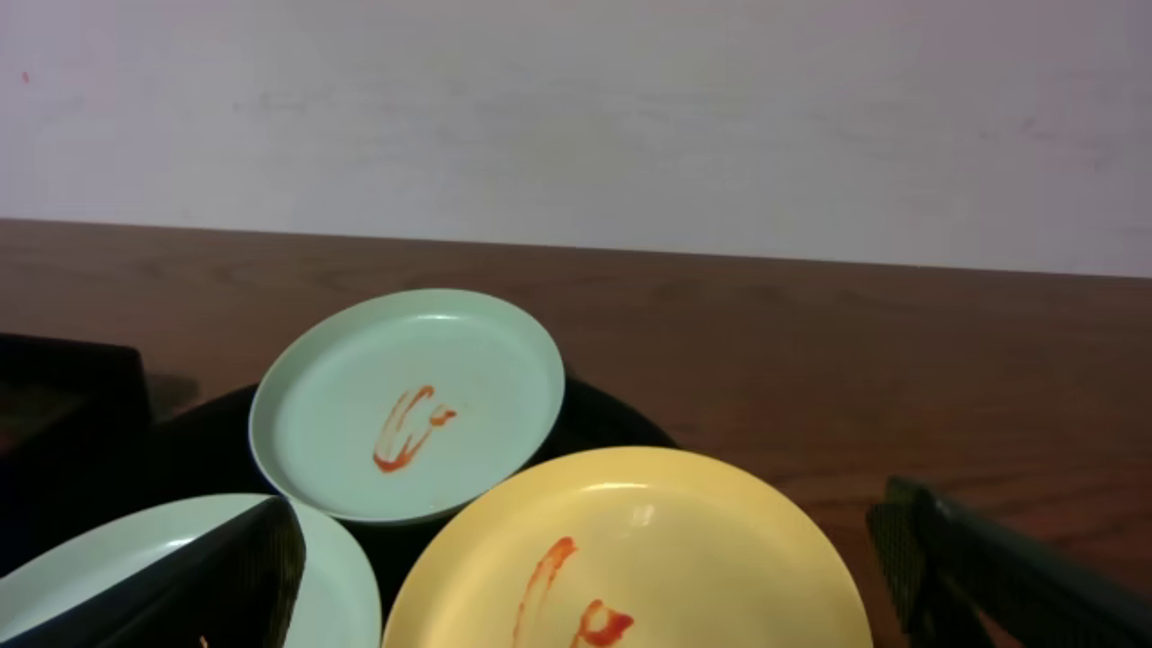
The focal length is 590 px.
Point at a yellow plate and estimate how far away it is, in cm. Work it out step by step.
Location: (634, 548)
Endpoints: (429, 548), (832, 548)
Apparent size = 832 - 429 = 403 px
True size ~ 17.9 cm
Distance = focal length * true size / apparent size = 590 * 17.9 / 403 = 26.2 cm
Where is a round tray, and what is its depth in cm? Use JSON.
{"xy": [189, 461], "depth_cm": 33.9}
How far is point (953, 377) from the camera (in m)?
0.43
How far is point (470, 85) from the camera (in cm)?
55.0
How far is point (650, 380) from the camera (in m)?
0.42
